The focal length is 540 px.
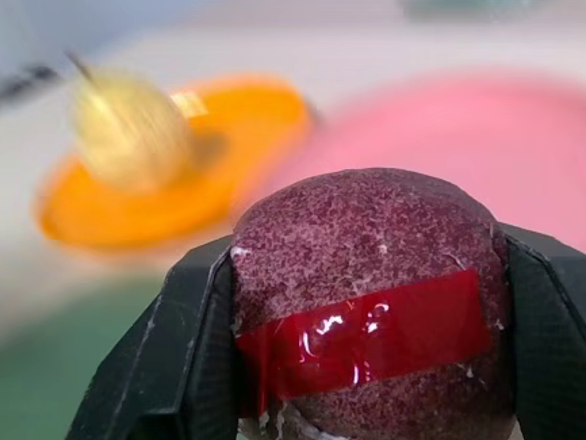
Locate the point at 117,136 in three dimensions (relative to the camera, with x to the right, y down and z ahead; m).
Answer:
(-0.102, -0.049, 0.314)

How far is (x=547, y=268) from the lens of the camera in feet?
0.242

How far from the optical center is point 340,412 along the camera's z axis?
0.075 meters

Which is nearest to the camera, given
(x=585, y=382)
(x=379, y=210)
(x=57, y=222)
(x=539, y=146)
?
(x=585, y=382)

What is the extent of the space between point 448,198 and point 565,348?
0.030m

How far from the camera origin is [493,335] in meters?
0.077

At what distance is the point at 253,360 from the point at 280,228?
21mm

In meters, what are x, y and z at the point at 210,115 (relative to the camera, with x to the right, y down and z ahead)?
(-0.065, -0.082, 0.424)

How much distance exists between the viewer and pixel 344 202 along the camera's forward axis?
8.6 cm

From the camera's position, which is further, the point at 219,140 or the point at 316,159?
the point at 219,140

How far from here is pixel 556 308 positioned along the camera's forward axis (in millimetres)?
68

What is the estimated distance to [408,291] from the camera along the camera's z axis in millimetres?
75

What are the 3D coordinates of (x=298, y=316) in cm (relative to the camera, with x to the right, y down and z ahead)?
(0.1, 1.4, 7.7)

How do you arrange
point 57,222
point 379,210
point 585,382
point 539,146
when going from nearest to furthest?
point 585,382 → point 379,210 → point 539,146 → point 57,222

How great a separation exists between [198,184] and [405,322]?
29.5 cm

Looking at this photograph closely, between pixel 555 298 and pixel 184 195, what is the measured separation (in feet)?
0.981

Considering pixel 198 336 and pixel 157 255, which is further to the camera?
pixel 157 255

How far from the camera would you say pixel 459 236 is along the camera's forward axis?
0.266 feet

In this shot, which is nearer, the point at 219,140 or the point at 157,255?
the point at 157,255

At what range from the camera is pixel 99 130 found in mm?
315

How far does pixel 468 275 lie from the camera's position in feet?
0.253

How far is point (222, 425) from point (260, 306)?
0.017m

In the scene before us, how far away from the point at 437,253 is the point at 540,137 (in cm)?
22.3
